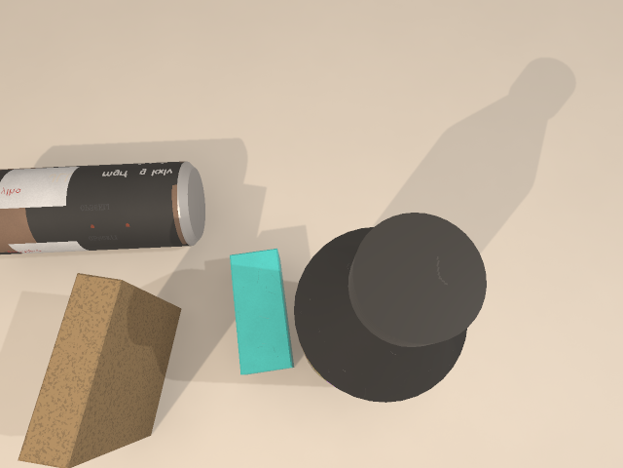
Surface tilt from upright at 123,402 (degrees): 0
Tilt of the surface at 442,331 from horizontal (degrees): 0
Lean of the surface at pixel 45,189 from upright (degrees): 85
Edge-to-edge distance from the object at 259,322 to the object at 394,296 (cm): 0.7
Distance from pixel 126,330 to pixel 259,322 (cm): 7.4
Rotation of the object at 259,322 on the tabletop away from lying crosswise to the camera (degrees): 82
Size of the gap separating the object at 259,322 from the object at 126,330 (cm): 3.8
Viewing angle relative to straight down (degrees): 17
